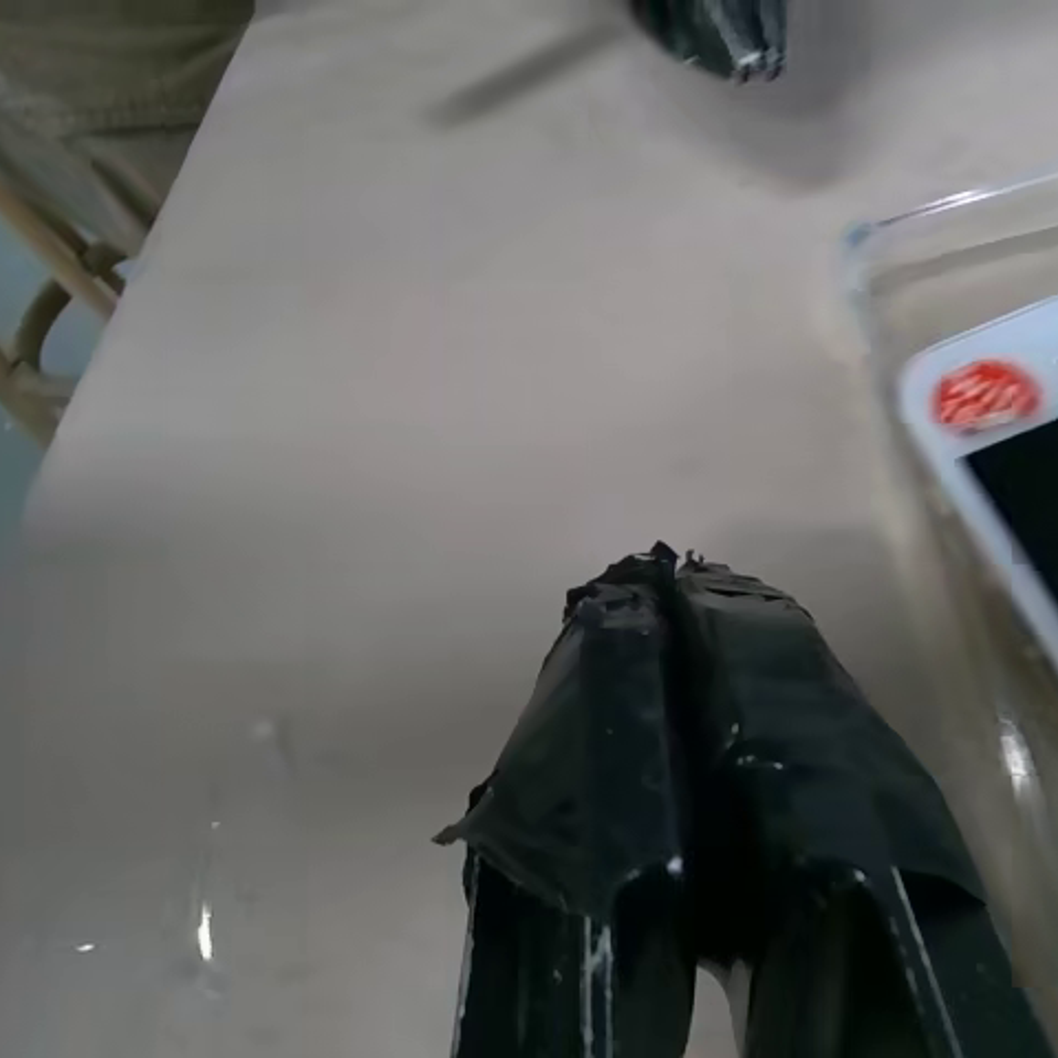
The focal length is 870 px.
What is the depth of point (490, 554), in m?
0.123
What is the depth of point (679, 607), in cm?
8.5
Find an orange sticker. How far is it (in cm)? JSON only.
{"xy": [988, 395], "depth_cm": 11.1}
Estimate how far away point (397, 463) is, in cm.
13.8
